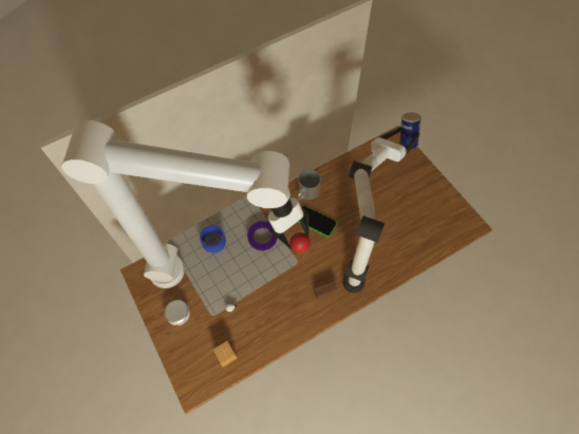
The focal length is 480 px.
Checking: how far is pixel (178, 296) from my camera right now? Reply in plain English.
Approximately 1.72 metres.
Which sits in front relative to the camera, pixel (350, 289) or pixel (6, 356)? Reply in plain English.
That would be pixel (350, 289).
Pixel (313, 152) or pixel (176, 372): which one is farther away from the camera? Reply in plain English.
It would be pixel (313, 152).
Is it the case that pixel (258, 54) is closer to the camera than pixel (262, 181)? (yes/no)
no
How far does the can near (409, 128) lie from the point of view of this shot? Reply in plain English.
Roughly 1.70 metres from the viewpoint.
How far is the block near (224, 354) from where the picture was taken? Reply in plain English.
Maybe 1.57 metres.
Compute the norm of the vector from the block near (224, 354) to the can near (409, 128). Reply in plain English.
Just about 1.00 metres.
